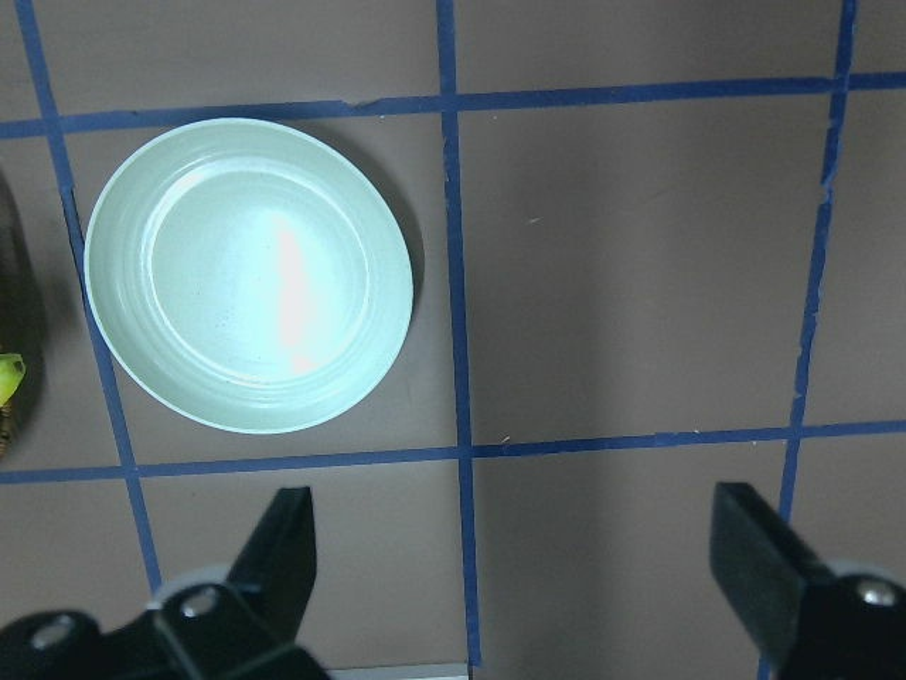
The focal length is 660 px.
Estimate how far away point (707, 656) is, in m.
0.545
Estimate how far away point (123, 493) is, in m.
0.479
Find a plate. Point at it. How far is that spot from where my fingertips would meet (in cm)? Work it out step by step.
Where the fingertips would meet: pixel (511, 498), depth: about 15.9 cm
Plate: pixel (249, 269), depth: about 42.5 cm
Ahead = object depth - fingertip depth = 42.5 - 15.9 = 26.6 cm
Right of the fingertips: about -14.9 cm
Down from the fingertips: about -8.2 cm
Distance = sqrt(ahead^2 + right^2 + down^2) = sqrt(26.6^2 + (-14.9)^2 + (-8.2)^2) = 31.6 cm
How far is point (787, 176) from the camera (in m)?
0.422
